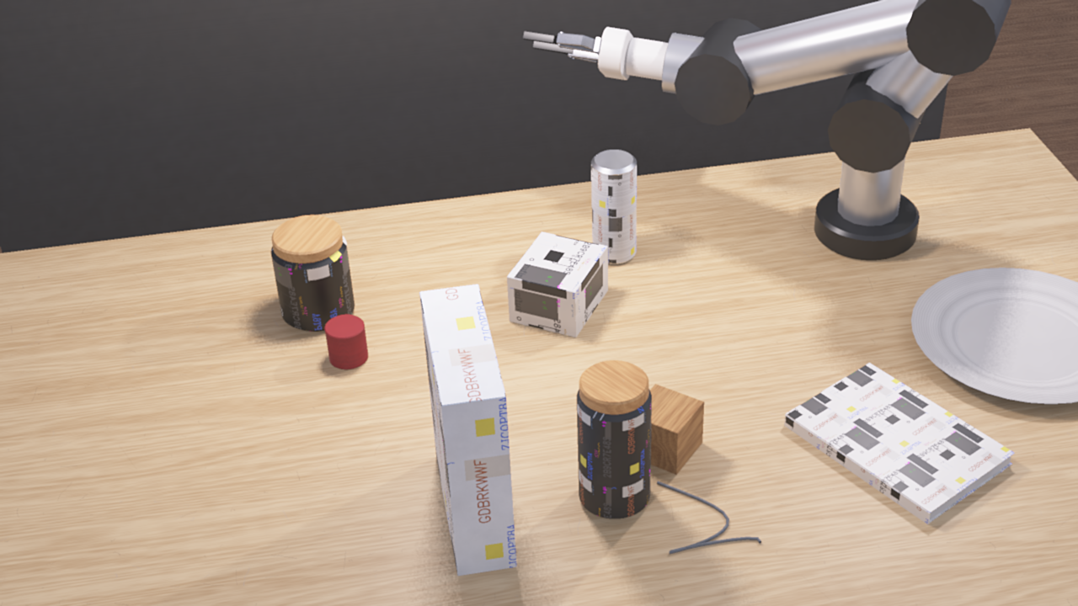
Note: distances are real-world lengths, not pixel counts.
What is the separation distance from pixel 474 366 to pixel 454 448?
7.3 centimetres

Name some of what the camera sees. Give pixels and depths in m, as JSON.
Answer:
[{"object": "cube", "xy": [675, 428], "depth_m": 1.441}]

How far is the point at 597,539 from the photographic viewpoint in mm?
1401

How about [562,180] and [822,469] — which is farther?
[562,180]

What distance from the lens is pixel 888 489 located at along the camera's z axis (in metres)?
1.429

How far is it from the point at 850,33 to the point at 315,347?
2.290 ft

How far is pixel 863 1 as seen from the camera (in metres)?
2.159

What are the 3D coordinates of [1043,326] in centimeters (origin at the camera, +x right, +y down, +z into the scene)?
(56.4, 2.6, 163.6)

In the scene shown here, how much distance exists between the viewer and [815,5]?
2149mm

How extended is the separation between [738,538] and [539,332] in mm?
382

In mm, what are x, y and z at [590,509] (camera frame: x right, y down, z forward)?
(50, 200, 1420)

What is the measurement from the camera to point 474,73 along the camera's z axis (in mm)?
2118

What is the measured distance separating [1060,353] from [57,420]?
1088 millimetres

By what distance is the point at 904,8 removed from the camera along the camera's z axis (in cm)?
160.3

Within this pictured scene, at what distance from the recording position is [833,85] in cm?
223.5

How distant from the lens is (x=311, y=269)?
5.323 feet

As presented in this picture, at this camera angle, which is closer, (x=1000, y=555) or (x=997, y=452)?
(x=1000, y=555)

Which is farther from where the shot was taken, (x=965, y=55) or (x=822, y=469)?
(x=965, y=55)
